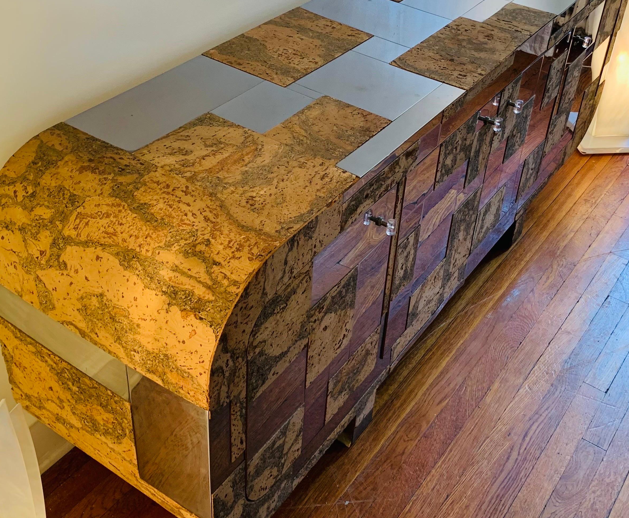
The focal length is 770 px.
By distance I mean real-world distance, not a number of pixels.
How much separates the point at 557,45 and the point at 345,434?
3.22 feet

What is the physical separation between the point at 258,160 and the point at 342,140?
150mm

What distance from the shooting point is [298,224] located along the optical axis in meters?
1.04

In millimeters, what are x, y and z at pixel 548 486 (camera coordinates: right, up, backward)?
(475, -463, -1603)

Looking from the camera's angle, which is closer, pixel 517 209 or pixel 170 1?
pixel 170 1

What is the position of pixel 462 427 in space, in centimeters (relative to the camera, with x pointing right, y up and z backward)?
(32, -37, -171)

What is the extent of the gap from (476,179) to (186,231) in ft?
2.70

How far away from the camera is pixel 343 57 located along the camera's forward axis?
1444mm

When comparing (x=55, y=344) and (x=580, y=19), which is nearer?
(x=55, y=344)

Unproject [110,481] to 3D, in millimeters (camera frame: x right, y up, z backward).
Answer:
(-407, -443, -1540)

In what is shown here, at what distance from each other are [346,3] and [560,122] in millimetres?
717

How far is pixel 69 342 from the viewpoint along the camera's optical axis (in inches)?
45.4

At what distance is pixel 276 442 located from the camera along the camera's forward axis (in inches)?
48.9

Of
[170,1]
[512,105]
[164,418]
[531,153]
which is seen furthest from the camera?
[531,153]

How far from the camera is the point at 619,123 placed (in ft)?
8.65

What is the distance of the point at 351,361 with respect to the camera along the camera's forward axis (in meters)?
1.42

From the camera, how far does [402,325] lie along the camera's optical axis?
5.25 feet

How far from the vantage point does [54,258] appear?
3.52 ft

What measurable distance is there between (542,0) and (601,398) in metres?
0.91

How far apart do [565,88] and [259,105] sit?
99 centimetres

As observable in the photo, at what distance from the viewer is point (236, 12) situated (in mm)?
1525

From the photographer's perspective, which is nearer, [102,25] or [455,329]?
[102,25]

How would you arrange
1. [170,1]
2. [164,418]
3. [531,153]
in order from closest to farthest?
1. [164,418]
2. [170,1]
3. [531,153]
